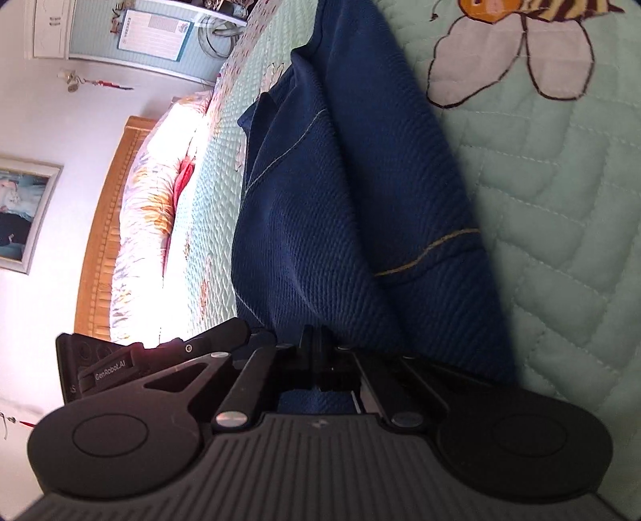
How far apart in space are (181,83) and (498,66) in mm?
2763

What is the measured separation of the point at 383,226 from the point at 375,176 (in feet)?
0.085

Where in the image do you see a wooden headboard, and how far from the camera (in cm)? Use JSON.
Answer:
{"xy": [104, 224], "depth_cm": 128.5}

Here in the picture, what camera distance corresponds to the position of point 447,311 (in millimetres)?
91

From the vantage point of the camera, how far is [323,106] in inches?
6.78

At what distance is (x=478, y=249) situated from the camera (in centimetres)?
8.8

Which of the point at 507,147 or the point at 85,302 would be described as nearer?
the point at 507,147

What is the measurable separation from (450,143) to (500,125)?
2.4 centimetres

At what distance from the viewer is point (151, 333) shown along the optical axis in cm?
96.9

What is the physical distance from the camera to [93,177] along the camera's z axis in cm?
142.7

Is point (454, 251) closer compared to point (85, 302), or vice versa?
point (454, 251)

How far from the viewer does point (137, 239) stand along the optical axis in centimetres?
102.6

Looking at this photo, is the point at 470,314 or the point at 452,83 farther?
the point at 452,83

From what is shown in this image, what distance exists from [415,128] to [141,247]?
1176mm

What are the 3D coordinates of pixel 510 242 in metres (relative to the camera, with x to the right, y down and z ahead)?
(0.060, -0.006, 0.082)

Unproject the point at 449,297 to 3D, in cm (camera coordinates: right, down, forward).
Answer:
(4.2, 1.2, 9.2)

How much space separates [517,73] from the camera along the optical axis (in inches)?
3.08

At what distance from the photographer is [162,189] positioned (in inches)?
44.50
